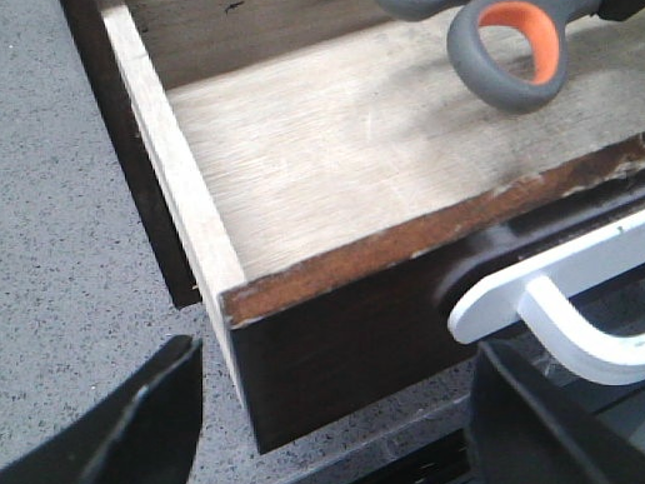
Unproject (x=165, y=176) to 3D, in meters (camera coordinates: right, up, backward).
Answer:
(-0.043, 0.018, -0.171)

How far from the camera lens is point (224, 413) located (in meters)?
0.311

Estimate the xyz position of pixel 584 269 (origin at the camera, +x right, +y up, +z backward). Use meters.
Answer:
(0.072, -0.007, -0.168)

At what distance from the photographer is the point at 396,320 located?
0.155 meters

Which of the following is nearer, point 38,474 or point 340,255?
point 38,474

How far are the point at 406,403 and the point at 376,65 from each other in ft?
0.545

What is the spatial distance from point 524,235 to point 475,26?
3.57 inches

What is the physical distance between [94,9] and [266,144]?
8.4 cm

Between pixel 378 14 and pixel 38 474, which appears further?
pixel 378 14

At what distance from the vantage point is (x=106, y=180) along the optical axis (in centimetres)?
41.4

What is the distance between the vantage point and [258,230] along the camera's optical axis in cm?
23.6

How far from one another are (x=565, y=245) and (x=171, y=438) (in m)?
0.109

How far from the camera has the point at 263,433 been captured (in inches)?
6.80

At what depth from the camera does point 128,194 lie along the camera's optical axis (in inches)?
15.95

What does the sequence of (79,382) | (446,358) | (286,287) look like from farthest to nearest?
1. (79,382)
2. (446,358)
3. (286,287)

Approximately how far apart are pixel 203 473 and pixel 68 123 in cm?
28.1

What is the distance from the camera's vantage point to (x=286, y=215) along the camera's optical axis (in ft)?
0.787

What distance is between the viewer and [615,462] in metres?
0.076

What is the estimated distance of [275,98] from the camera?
27.9cm

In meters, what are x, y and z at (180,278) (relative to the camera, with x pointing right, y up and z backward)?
(-0.074, -0.019, -0.327)

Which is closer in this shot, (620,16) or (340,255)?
(340,255)

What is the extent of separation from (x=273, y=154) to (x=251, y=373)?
13.3 centimetres

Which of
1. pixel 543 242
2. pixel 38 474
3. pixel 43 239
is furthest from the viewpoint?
pixel 43 239
